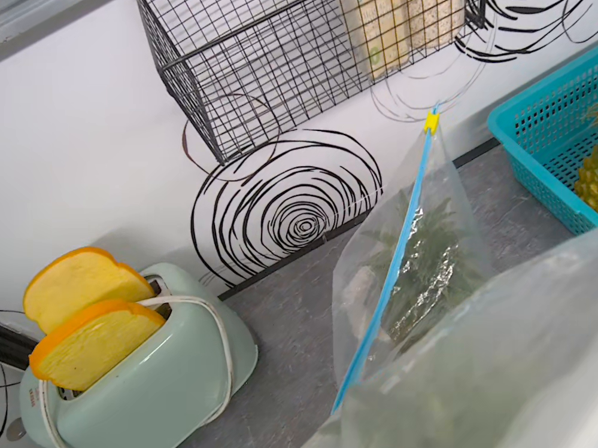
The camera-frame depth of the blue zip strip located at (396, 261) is 28.2 cm.
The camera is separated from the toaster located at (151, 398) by 47.8 cm.
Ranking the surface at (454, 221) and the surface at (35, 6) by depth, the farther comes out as the surface at (35, 6).
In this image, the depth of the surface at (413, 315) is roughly 29.4 cm.
